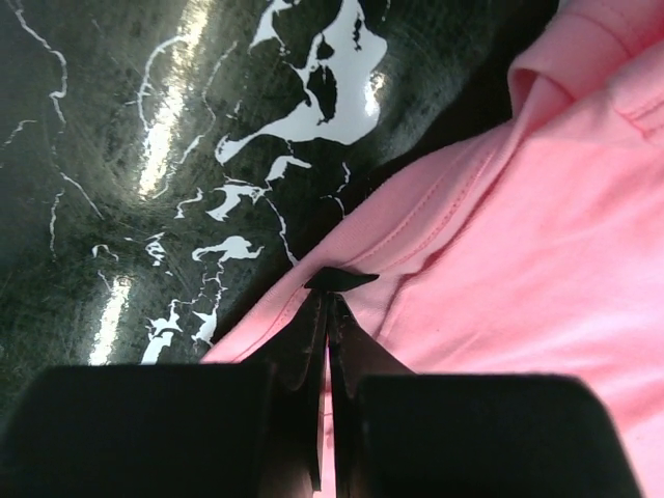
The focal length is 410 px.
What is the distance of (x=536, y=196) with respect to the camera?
123 millimetres

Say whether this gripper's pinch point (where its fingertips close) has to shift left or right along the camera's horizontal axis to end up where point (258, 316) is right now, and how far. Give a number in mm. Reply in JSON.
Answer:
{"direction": "left", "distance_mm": 26}

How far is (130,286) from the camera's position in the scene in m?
0.143

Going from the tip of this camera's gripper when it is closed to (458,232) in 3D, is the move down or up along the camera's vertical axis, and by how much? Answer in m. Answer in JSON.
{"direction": "up", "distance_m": 0.026}

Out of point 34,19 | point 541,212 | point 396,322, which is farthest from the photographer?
point 396,322

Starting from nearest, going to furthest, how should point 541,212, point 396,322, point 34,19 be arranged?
point 34,19, point 541,212, point 396,322

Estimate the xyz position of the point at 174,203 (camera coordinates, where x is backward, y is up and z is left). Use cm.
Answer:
(-12.7, 1.5, 5.0)

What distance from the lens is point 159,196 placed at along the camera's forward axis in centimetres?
12.5

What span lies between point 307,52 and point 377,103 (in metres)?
0.023

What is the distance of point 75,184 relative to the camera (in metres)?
0.121

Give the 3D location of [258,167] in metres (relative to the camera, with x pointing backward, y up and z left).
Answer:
(-0.122, 0.026, 0.023)

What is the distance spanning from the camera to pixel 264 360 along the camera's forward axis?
85 millimetres

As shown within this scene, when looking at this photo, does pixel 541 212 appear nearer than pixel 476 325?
Yes

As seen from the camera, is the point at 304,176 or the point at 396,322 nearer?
the point at 304,176

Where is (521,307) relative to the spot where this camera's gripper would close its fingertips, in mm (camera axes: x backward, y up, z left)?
(-5, -2, -74)

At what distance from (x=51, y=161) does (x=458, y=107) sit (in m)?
0.119

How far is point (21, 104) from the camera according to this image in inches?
4.24

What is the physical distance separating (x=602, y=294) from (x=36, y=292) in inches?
8.12

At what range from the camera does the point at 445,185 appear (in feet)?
0.396

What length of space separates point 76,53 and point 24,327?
105 mm

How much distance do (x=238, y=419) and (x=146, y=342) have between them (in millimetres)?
143

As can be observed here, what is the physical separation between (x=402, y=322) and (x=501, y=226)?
0.169 ft

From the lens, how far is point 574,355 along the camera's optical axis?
17.2 cm

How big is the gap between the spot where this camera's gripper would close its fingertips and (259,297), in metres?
0.025

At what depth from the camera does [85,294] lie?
143 millimetres

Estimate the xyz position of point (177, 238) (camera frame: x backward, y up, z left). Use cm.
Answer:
(-13.3, 0.5, 5.1)
